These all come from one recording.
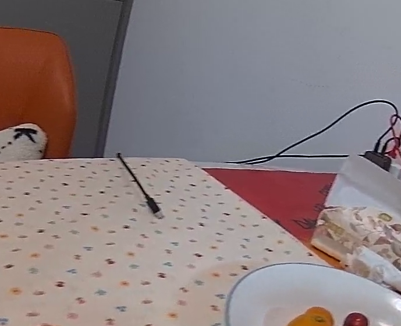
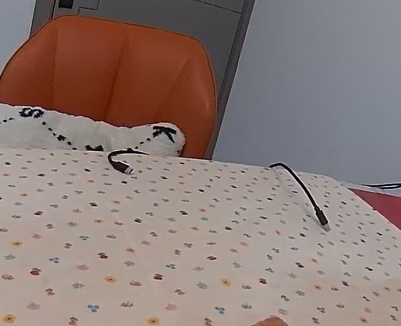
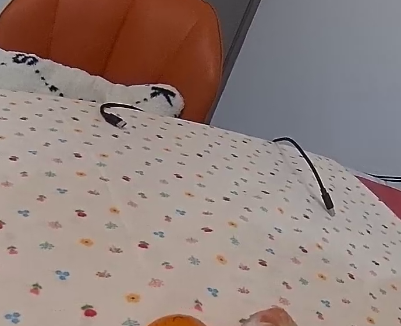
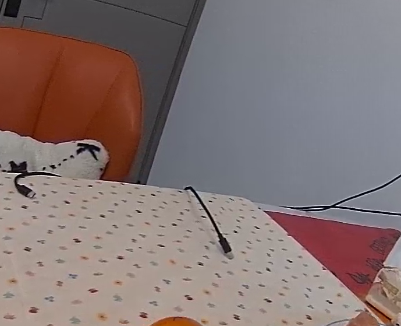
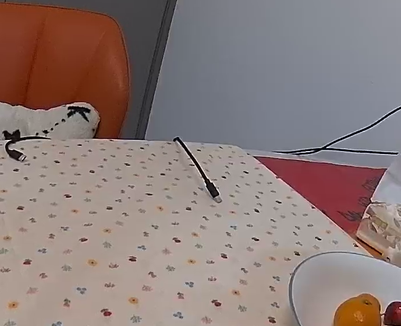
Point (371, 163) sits 1022 millimeters from the camera.
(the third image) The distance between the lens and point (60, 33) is 850 millimeters.
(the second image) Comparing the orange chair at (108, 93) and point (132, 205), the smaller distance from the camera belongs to point (132, 205).
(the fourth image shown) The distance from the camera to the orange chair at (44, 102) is 920 millimeters.
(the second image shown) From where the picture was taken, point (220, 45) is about 1860 millimeters away.
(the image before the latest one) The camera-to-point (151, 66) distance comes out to 1844 millimeters.
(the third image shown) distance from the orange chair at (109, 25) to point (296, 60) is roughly 836 millimeters
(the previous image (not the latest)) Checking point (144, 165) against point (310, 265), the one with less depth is point (310, 265).
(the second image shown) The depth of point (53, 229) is 331 millimeters.
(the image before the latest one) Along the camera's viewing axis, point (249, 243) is 534 millimeters out.
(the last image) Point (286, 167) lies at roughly 706 millimeters from the camera.
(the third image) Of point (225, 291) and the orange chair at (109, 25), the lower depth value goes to point (225, 291).
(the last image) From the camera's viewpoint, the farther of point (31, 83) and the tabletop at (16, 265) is point (31, 83).
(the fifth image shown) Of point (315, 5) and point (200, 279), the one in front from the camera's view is point (200, 279).
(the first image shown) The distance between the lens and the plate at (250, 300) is 300 millimeters.
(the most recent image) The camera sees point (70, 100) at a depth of 922 millimeters.
